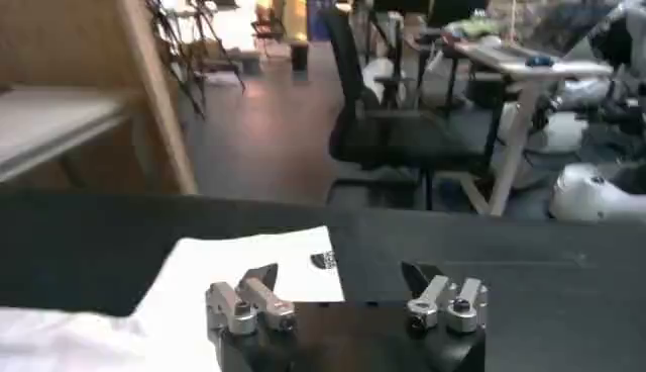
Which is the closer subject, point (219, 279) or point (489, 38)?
point (219, 279)

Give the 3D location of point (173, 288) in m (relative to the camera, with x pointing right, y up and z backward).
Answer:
(-0.158, -0.102, -0.339)

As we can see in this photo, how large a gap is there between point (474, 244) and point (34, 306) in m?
0.472

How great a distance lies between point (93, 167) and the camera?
1.154 meters

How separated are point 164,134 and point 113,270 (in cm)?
71.2

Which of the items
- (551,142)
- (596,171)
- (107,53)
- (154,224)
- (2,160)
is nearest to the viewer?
(154,224)

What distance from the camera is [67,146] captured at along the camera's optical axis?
0.799m

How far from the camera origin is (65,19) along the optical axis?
3.615 feet

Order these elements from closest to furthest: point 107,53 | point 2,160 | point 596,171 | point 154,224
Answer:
point 154,224 → point 2,160 → point 107,53 → point 596,171

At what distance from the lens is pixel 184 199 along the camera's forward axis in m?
0.487

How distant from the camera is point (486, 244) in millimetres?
386

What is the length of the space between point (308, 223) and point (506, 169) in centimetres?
138.3

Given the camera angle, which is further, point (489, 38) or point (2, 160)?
point (489, 38)

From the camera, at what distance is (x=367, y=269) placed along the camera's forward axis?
0.356 meters

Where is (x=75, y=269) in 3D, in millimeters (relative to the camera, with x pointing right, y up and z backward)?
(-282, -89, -366)

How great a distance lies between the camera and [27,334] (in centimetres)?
29.5

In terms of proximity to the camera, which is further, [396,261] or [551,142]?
[551,142]

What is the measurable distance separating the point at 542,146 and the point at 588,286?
229.8 cm

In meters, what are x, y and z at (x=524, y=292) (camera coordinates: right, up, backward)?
(0.198, -0.101, -0.324)

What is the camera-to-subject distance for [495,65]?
4.209ft

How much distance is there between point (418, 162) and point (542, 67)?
1.866ft

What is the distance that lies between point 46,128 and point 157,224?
1.951ft

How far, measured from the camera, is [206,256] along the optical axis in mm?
379
